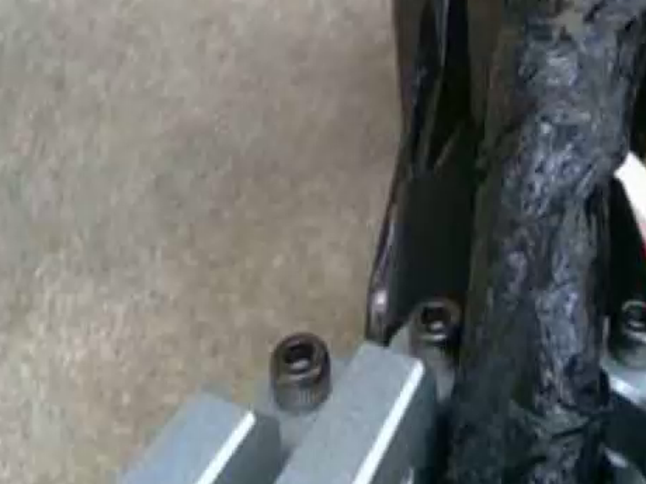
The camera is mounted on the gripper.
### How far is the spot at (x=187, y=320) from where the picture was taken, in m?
~0.303m.

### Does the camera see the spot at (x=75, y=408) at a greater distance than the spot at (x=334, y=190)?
No.

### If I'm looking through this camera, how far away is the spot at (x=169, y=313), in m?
~0.300m.

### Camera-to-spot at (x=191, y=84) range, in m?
~0.310m.

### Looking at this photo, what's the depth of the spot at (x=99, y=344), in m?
~0.290m.

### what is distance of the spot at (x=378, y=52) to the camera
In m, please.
~0.344m.

